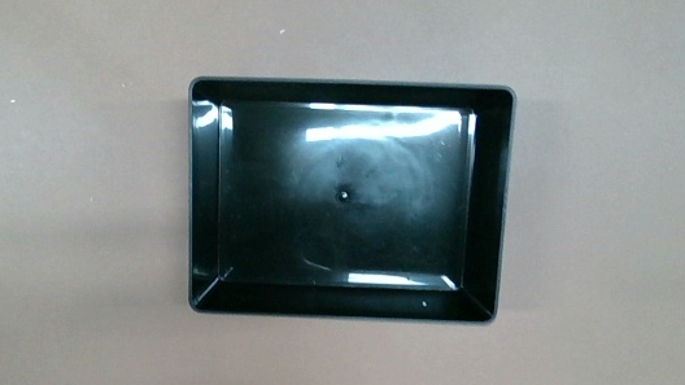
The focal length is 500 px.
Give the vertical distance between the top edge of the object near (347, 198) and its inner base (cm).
6 cm

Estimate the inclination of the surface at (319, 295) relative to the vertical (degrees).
17°

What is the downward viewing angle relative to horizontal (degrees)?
86°

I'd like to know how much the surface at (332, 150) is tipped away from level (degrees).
1°

